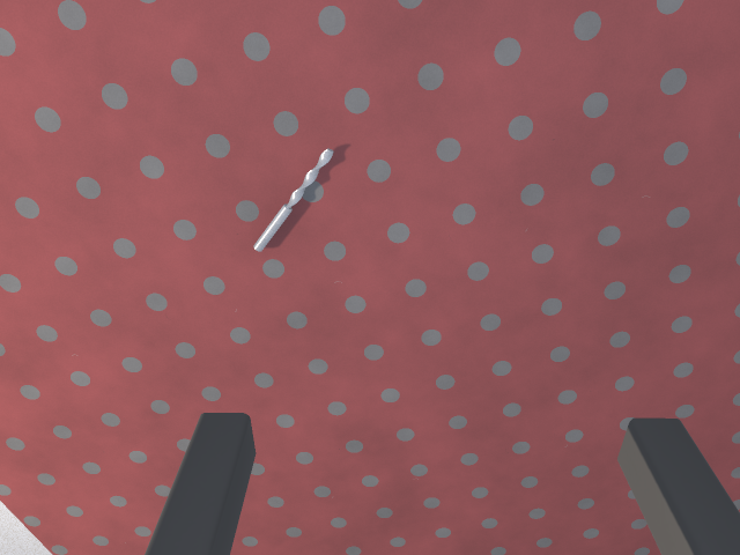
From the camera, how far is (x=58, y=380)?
38.0 cm

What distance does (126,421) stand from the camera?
0.400 metres

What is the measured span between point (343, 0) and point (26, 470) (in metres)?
0.415

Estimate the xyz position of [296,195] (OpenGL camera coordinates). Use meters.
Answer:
(-0.042, 0.047, -0.310)

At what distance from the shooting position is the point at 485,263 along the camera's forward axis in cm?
33.8

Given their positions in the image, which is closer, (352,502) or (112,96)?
(112,96)

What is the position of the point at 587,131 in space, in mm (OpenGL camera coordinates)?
(120, 80, -298)

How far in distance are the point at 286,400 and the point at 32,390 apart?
0.179 metres

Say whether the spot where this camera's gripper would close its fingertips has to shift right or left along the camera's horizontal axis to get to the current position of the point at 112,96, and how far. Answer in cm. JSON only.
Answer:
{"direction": "left", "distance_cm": 14.8}

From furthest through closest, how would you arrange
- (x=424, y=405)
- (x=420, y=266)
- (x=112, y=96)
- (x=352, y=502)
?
(x=352, y=502)
(x=424, y=405)
(x=420, y=266)
(x=112, y=96)

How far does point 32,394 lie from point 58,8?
262 millimetres

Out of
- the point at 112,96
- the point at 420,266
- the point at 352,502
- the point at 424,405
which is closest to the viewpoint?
the point at 112,96

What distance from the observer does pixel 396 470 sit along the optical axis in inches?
16.83

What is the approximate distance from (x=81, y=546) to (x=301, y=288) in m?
0.331

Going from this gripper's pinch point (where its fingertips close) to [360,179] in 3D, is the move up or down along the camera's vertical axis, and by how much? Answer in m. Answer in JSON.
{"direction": "up", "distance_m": 0.084}

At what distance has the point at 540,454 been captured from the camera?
1.380ft

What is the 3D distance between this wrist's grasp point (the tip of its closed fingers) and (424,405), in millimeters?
307

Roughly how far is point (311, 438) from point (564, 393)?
18.9 cm

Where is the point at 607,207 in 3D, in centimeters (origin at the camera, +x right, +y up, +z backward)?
(14.0, 4.1, -32.0)

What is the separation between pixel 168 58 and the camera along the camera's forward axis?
278mm

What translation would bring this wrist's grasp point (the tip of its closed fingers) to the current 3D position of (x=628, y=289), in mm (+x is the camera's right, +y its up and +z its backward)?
(154, 20, -252)

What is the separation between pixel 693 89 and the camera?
28.8 centimetres

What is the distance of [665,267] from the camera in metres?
0.340

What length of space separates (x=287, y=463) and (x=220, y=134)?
256mm

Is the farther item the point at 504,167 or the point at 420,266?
the point at 420,266

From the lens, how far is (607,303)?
1.158 ft

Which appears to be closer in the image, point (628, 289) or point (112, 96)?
point (112, 96)
